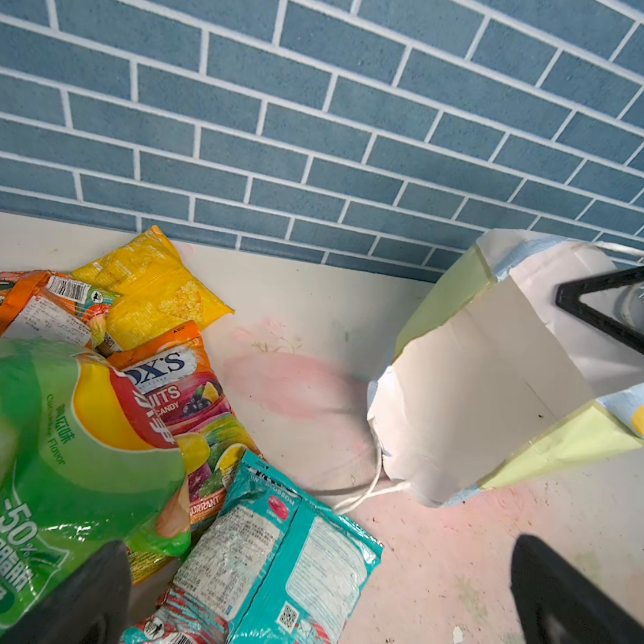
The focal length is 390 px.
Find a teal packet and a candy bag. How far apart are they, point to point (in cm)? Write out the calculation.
Teal packet: pixel (273, 575), depth ≈ 25.1 cm
Candy bag: pixel (166, 299), depth ≈ 37.6 cm
Gap in the image plane ≈ 21.2 cm
Depth gap = 37.6 - 25.1 = 12.5 cm
Total distance = √(gap in the image plane² + depth gap²) = √(21.2² + 12.5²) = 24.6 cm
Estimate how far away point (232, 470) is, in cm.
31.1
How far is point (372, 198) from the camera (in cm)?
49.2
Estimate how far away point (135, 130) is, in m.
0.40
